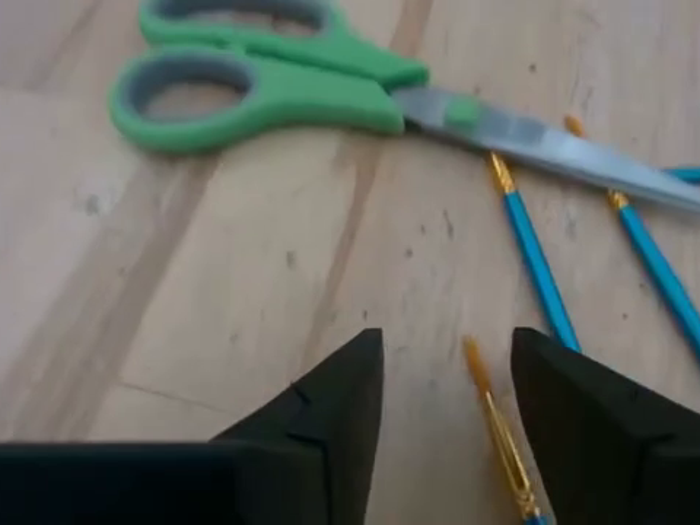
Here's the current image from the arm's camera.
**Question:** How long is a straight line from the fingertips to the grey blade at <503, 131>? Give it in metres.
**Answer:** Roughly 0.071 m.

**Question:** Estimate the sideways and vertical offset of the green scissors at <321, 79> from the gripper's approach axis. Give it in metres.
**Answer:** Left: 0.035 m, then up: 0.058 m.

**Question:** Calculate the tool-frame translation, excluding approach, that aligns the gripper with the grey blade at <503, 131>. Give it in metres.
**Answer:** Right: 0.021 m, then up: 0.043 m.

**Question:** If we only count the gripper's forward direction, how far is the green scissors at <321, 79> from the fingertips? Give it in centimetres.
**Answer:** Roughly 6.2 cm.

